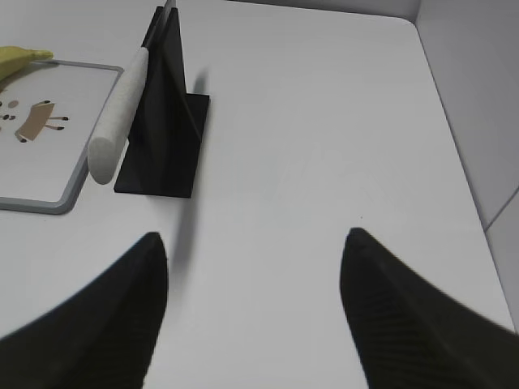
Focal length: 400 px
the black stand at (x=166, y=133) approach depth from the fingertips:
28.4 centimetres
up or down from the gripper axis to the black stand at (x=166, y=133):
down
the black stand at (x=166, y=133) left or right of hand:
left
